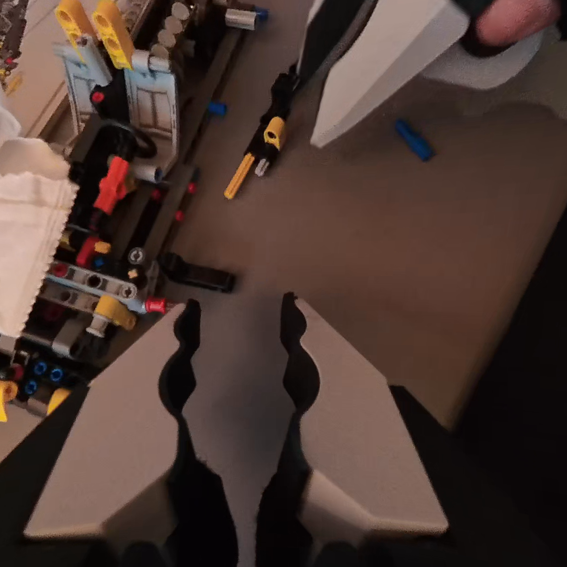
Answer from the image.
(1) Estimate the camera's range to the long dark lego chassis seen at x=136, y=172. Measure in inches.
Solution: Close to 6.7 inches.
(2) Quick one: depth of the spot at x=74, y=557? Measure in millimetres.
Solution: 49 millimetres or so.
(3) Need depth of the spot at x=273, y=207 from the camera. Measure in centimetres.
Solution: Somewhere near 18.9 centimetres.
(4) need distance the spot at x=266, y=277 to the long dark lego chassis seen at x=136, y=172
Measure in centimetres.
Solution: Close to 7.3 centimetres.
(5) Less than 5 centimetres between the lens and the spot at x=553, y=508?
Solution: no
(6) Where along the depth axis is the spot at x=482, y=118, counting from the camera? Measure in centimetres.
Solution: Estimated at 20.2 centimetres.
